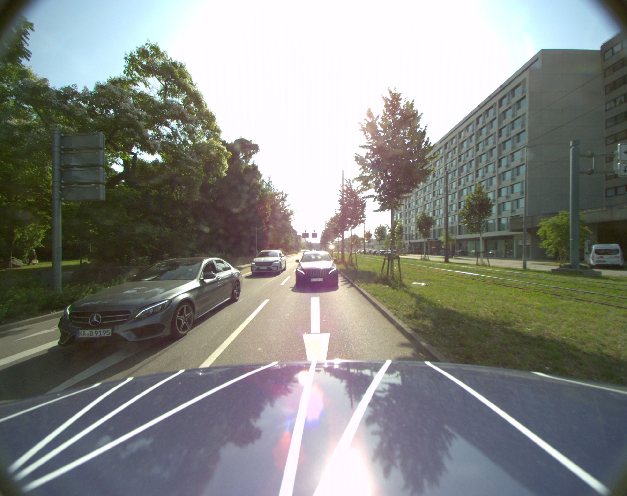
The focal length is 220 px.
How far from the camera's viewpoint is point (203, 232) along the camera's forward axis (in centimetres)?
1876

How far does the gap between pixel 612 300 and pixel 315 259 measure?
981 cm

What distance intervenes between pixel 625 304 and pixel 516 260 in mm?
34718

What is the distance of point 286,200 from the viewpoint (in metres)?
44.2

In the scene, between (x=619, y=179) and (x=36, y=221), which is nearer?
(x=619, y=179)

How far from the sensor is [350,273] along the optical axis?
41.9 ft

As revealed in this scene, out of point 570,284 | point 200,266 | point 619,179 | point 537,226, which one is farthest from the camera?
point 537,226

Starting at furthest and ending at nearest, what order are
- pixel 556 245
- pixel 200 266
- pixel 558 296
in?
pixel 556 245
pixel 558 296
pixel 200 266

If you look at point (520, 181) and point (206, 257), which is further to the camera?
point (520, 181)

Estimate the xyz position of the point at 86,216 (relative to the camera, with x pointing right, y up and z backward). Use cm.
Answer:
(-1282, 191, -1238)

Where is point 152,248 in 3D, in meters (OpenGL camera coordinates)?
(-8.73, 0.09, -11.86)

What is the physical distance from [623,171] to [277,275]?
19822 mm

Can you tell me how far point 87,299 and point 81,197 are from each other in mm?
3302

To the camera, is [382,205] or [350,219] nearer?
[382,205]

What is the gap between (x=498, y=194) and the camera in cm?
4186

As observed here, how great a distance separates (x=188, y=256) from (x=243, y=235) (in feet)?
37.1

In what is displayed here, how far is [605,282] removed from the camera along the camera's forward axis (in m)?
9.83

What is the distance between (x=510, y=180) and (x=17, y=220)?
203 ft

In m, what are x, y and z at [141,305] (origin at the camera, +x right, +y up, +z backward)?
(-2.87, -0.90, -3.66)

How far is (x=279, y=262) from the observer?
555 inches

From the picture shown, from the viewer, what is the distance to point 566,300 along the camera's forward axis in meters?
6.66

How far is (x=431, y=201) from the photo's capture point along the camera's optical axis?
66.0m

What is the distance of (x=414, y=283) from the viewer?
384 inches
